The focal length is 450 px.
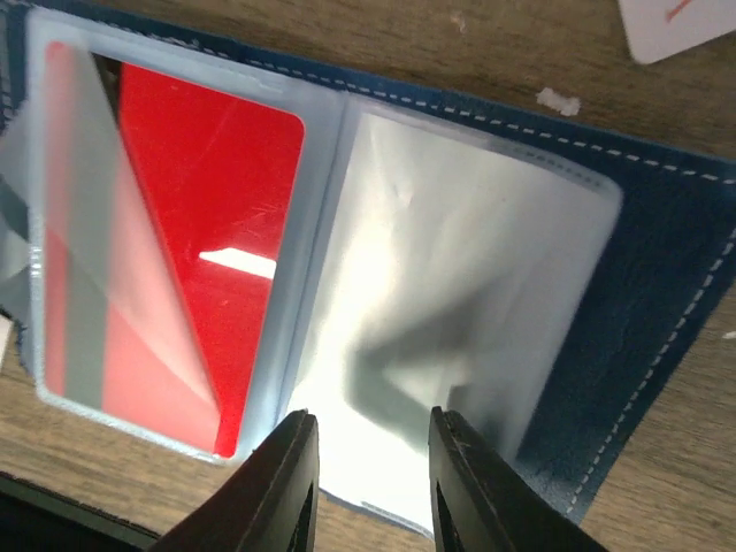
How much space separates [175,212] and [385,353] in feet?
0.178

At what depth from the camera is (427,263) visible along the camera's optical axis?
0.091m

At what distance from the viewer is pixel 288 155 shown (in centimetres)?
8.8

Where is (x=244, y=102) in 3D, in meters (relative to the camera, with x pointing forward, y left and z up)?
(0.085, 0.023, 0.033)

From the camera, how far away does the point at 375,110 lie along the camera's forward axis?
0.087m

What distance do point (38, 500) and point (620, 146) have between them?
0.687ft

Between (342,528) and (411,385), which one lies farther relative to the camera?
(342,528)

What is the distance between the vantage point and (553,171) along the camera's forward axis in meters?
0.084

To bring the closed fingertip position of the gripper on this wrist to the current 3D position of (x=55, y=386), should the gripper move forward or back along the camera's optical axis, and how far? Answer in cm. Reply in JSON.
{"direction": "forward", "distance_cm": 2.1}

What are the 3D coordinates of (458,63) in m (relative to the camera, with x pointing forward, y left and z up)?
(0.090, -0.019, 0.043)

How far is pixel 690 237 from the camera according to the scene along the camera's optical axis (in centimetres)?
8.7

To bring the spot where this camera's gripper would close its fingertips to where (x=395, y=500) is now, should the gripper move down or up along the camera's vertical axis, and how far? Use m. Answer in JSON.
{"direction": "down", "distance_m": 0.023}

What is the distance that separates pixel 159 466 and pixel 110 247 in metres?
0.077

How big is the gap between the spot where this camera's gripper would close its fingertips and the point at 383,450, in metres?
0.015

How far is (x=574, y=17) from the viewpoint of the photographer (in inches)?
3.29

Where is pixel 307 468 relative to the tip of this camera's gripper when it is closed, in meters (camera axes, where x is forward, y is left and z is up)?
(-0.008, 0.013, -0.003)

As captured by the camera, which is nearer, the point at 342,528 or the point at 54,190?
the point at 54,190

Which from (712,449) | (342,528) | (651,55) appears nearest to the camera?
(651,55)

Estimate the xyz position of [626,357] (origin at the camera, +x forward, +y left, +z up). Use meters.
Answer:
(0.096, -0.056, -0.017)

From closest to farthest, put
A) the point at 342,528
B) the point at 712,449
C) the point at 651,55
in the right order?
the point at 651,55 < the point at 712,449 < the point at 342,528

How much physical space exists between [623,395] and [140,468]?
14.0 cm

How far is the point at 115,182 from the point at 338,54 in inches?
2.13

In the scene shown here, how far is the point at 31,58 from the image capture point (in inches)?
3.45

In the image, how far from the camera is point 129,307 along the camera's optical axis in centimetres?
10.4

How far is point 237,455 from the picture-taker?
0.372 feet

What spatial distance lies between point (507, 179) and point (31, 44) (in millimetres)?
96
